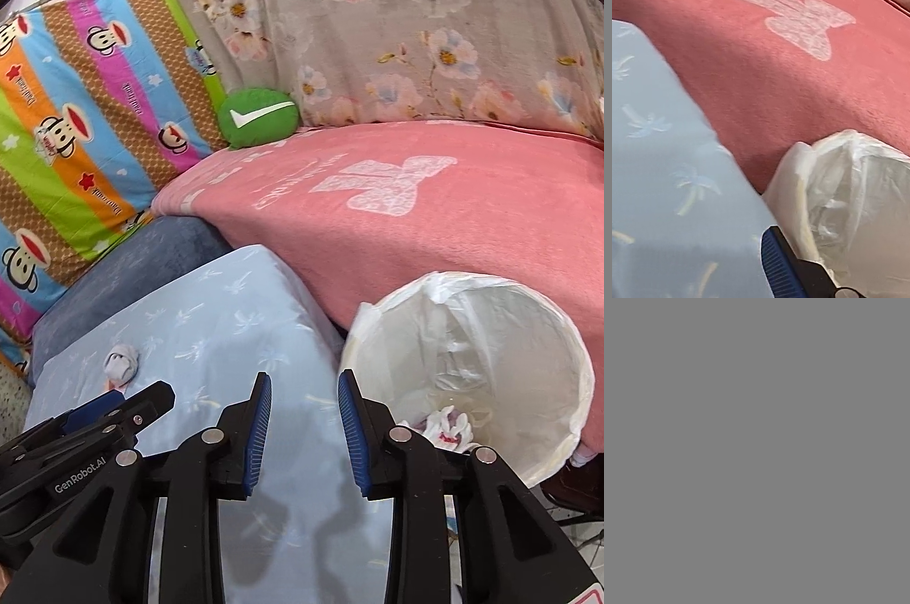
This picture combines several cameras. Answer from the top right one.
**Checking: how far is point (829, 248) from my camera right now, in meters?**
0.510 meters or so.

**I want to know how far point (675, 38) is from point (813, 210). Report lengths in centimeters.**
Straight line: 31.7 centimeters.

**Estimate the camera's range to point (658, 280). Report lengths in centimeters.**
20.9 centimeters, roughly.

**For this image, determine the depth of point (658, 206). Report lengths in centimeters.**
25.0 centimeters from the camera.

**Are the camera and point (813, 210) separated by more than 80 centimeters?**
Nope.

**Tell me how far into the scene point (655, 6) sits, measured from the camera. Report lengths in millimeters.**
Roughly 432 millimeters from the viewpoint.

